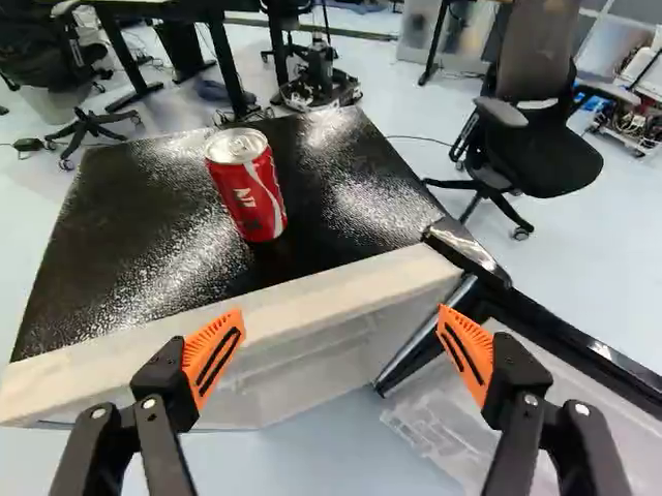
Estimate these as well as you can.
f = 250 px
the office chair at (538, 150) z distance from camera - 103.8 cm
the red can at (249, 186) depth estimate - 23.2 cm
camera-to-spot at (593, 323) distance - 107.7 cm
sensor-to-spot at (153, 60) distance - 277.5 cm
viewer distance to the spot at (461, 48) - 256.5 cm
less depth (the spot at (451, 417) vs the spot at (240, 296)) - the spot at (240, 296)
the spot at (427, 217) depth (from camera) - 31.1 cm
